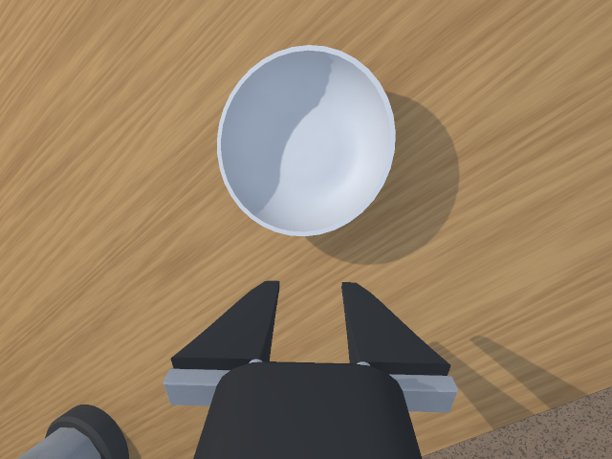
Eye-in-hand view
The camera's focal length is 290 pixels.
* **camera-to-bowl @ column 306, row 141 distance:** 20.3 cm
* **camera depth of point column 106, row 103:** 25.0 cm
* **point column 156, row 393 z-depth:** 27.2 cm
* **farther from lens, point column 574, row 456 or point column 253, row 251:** Point column 574, row 456
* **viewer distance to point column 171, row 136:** 23.7 cm
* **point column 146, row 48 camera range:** 23.4 cm
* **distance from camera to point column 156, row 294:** 25.9 cm
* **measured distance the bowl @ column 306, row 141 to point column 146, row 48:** 15.8 cm
